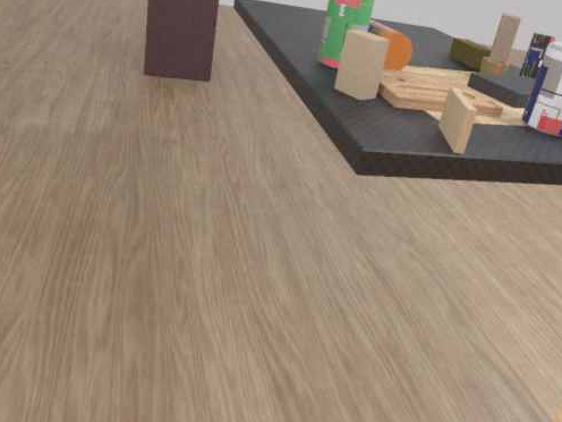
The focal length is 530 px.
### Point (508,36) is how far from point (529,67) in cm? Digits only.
10

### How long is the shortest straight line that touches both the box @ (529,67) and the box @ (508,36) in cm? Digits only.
4

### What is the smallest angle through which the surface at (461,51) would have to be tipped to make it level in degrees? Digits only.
90

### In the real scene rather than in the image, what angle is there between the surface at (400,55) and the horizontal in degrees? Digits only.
90

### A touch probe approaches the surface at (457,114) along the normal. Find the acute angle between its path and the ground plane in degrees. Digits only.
0

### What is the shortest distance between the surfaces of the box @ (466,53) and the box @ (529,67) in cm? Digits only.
6

